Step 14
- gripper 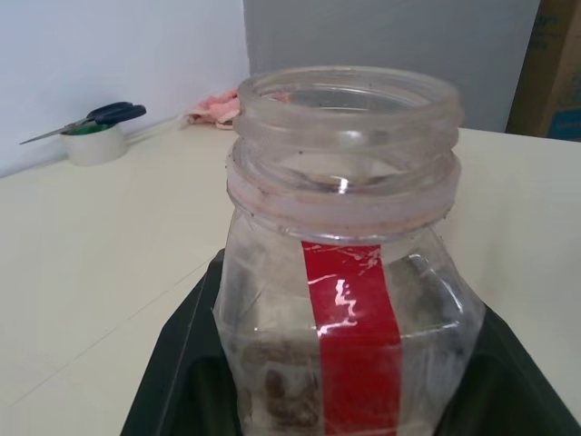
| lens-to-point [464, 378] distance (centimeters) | 6.5 |
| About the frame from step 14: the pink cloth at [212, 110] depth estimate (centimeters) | 66.0 |
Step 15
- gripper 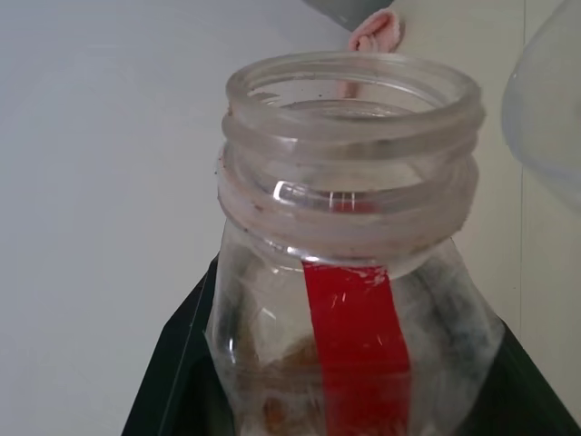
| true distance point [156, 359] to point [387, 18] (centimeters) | 73.7 |
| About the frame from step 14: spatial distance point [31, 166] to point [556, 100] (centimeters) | 126.5 |
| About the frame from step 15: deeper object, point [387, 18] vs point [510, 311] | point [387, 18] |
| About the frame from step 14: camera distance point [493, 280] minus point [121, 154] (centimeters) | -28.3 |
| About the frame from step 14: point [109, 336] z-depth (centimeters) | 25.6 |
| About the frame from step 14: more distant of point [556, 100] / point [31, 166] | point [556, 100] |
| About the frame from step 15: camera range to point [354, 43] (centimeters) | 66.6 |
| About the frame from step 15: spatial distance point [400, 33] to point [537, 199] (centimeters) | 44.4 |
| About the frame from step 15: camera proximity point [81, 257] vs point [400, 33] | point [81, 257] |
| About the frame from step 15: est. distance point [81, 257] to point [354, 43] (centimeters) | 59.1 |
